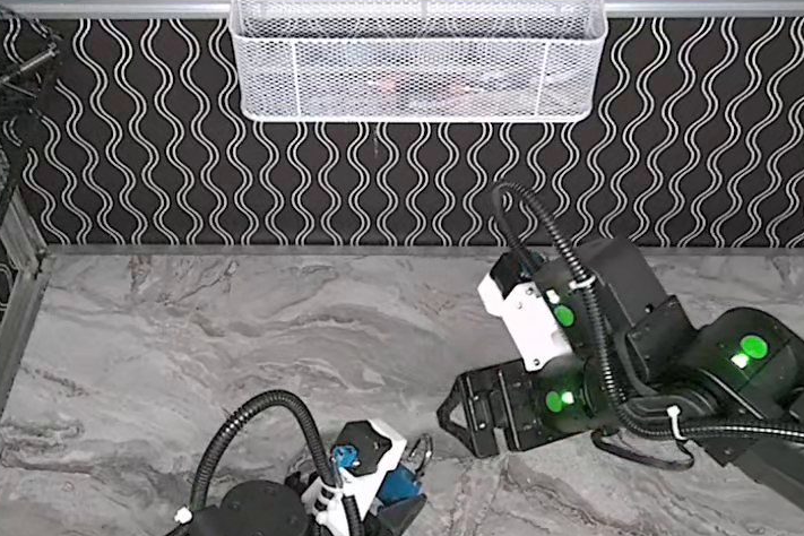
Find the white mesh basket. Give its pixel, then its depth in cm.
(539, 67), 88.3 cm
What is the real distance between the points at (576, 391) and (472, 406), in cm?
7.8
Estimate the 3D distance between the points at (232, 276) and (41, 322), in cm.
26.4
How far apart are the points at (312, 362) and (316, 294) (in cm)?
12.1
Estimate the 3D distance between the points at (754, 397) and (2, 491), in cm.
84.5
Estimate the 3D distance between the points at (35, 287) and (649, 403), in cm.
98.2
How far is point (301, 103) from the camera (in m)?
0.92
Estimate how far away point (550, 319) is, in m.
0.56
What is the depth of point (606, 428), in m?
0.57
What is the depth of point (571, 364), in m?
0.59
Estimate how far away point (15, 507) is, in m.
0.98
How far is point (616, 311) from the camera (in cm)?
51.4
